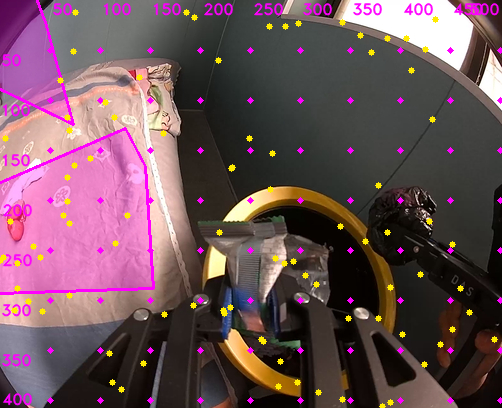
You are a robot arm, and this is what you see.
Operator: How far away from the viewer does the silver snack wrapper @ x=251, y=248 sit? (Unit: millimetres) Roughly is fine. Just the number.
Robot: 92
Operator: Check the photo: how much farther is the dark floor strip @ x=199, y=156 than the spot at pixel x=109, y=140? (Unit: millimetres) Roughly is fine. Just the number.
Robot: 821
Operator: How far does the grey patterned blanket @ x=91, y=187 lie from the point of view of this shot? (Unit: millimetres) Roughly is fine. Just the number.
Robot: 247
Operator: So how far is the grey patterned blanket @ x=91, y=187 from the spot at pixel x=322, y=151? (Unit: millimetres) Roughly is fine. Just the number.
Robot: 513
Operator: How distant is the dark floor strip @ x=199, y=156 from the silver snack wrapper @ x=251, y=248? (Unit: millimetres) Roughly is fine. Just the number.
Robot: 1129
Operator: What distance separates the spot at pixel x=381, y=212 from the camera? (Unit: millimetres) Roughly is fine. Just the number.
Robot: 151
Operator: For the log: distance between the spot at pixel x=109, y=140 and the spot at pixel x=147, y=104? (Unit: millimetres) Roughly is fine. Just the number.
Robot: 175
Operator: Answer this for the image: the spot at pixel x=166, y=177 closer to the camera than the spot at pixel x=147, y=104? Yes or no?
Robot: Yes.
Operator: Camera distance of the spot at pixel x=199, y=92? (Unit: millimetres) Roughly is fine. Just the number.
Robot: 1398
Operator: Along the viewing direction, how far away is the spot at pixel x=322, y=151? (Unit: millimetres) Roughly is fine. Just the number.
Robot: 467
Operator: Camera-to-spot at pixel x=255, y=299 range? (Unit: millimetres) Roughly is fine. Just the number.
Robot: 80
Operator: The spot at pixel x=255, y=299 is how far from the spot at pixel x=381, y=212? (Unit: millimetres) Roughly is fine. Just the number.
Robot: 142
